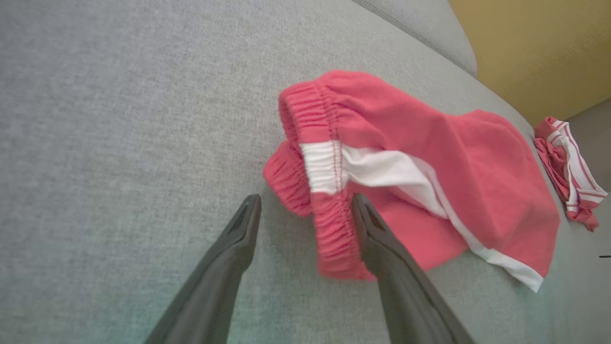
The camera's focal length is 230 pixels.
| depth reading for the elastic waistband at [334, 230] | 96mm |
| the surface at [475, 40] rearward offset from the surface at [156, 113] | 592mm |
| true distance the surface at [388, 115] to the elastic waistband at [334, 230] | 56mm |
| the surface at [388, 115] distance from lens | 104mm |
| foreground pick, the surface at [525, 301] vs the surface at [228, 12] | The surface at [228, 12] |
